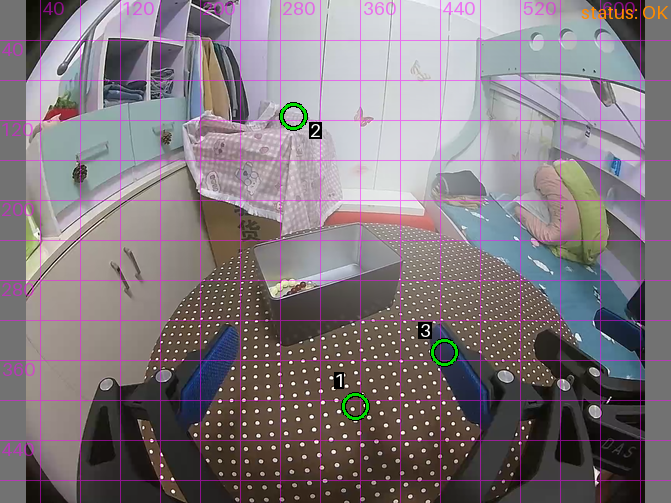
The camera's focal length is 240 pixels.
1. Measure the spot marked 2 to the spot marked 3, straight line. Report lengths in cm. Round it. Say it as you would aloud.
One hundred forty-one centimetres
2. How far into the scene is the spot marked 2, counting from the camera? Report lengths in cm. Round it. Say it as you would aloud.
One hundred eighteen centimetres
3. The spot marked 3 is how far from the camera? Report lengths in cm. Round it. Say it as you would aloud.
Nine centimetres
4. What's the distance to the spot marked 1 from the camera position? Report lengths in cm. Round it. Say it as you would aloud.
Eighteen centimetres
